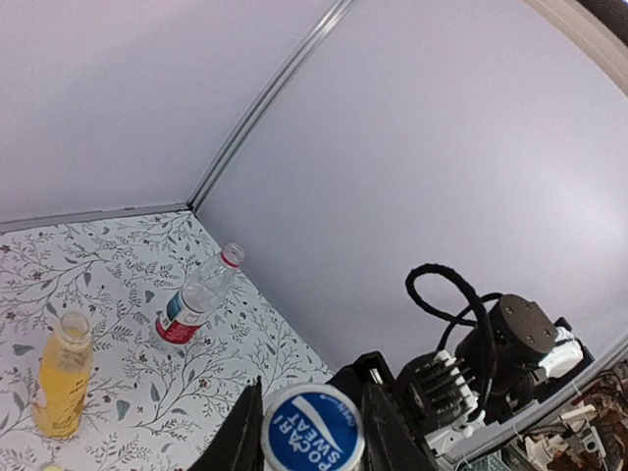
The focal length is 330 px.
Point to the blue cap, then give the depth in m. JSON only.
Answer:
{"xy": [311, 433], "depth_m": 0.065}

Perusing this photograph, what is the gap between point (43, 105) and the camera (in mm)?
355

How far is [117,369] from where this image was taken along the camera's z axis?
401 millimetres

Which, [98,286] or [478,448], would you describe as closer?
[98,286]

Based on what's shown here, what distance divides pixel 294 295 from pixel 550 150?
67.9 cm

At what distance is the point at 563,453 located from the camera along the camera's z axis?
4.471 ft

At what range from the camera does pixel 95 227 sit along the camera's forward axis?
565 millimetres

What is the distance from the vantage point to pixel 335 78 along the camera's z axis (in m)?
0.718

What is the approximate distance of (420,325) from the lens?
0.707 metres

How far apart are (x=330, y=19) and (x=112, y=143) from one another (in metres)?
0.557

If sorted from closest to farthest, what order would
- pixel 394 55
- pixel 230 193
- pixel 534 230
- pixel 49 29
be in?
pixel 49 29 < pixel 534 230 < pixel 394 55 < pixel 230 193

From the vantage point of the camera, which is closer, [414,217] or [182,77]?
[182,77]

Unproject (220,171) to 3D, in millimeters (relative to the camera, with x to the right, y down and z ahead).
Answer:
(-239, -158, 854)

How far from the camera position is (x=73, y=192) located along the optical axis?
52.2 centimetres

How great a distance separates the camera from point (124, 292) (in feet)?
1.673

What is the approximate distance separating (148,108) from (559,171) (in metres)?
0.817

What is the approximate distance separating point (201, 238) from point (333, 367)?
1.501ft

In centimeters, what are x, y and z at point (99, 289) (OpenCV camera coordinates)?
(-35.1, 9.8, 47.6)
